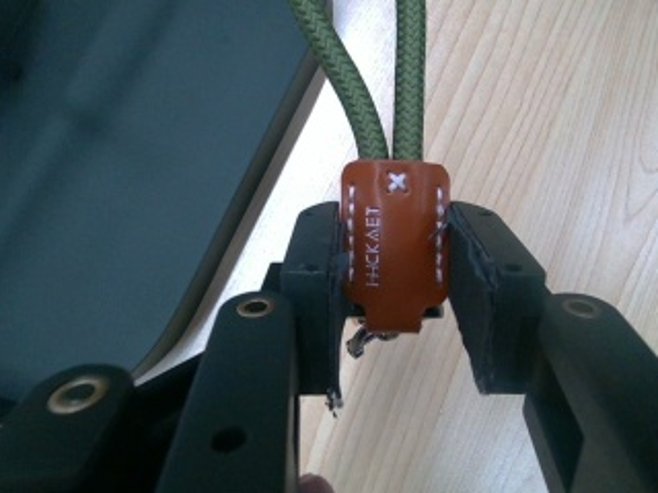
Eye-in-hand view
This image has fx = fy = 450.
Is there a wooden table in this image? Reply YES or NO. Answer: YES
